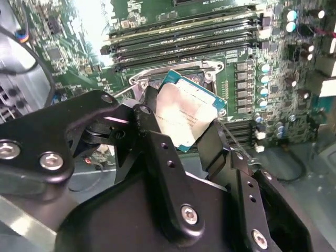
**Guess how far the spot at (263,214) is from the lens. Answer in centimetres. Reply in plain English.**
The distance between the camera and the spot at (263,214) comes out to 8.3 cm.

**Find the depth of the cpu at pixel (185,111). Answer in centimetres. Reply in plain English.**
Looking through the camera, the cpu at pixel (185,111) is about 14.7 cm away.

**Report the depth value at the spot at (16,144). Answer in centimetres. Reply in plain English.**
Relative to the camera, the spot at (16,144) sits at a depth of 6.1 cm.

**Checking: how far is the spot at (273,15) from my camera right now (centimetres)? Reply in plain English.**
The estimated depth of the spot at (273,15) from the camera is 19.1 cm.

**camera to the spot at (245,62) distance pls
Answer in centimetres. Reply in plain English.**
The range from the camera to the spot at (245,62) is 21.3 cm.

